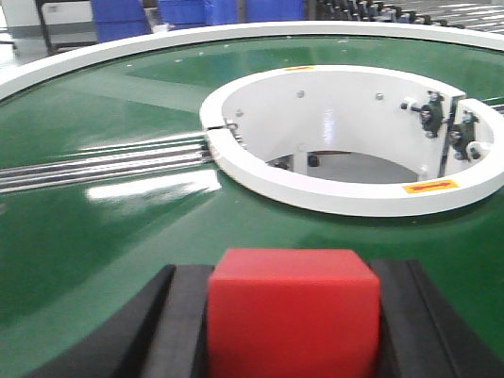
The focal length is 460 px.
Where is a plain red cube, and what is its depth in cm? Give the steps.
Location: (295, 320)
Endpoints: (208, 336), (378, 336)
Size in pixels = 378 - 208 = 170 px
Actual size ≈ 3.5 cm
Distance = focal length * actual size / size in pixels = 460 * 3.5 / 170 = 9.5 cm
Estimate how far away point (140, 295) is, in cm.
10.1
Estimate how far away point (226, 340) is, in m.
0.10
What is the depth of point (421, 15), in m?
2.15
